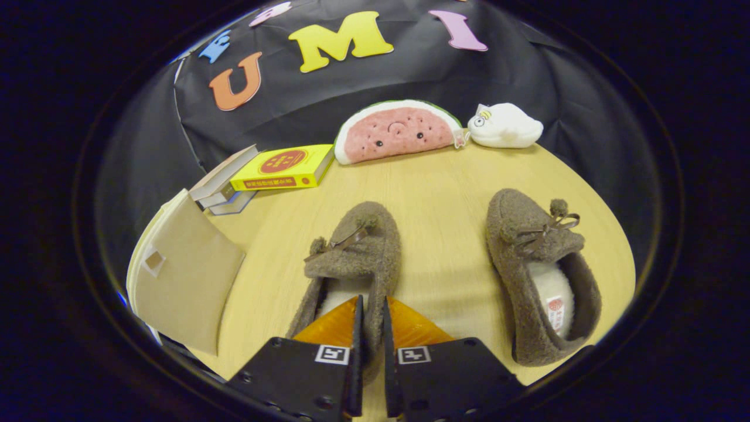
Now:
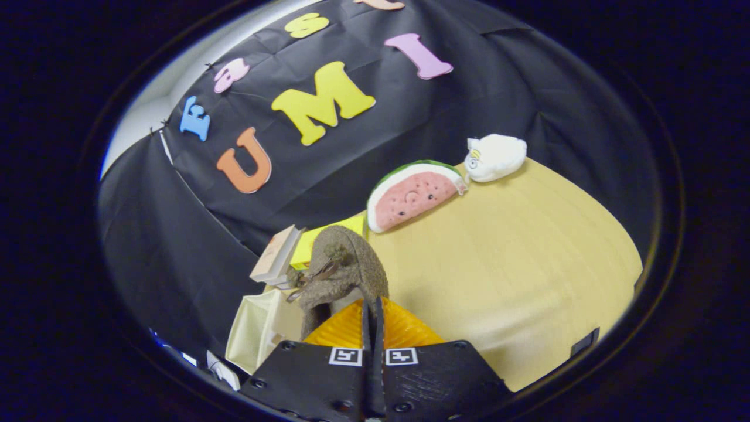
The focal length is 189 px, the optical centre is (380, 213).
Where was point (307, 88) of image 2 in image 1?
[332, 26]
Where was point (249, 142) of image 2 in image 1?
[250, 63]
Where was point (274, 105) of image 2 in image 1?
[291, 36]
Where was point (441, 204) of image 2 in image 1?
[430, 151]
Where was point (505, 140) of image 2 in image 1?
[521, 113]
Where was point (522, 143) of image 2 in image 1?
[539, 124]
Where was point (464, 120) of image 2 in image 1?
[480, 95]
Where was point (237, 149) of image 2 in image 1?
[235, 69]
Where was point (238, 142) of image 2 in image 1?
[240, 63]
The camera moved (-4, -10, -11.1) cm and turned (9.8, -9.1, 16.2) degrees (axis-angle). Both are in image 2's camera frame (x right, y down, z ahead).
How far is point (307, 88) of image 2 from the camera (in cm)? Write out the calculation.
In image 1: (332, 26)
Lens distortion: too large to triangulate
Depth by eye: about 55.5 cm
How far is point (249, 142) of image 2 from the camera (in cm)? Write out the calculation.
In image 1: (250, 63)
Lens distortion: too large to triangulate
Depth by eye: about 67.2 cm
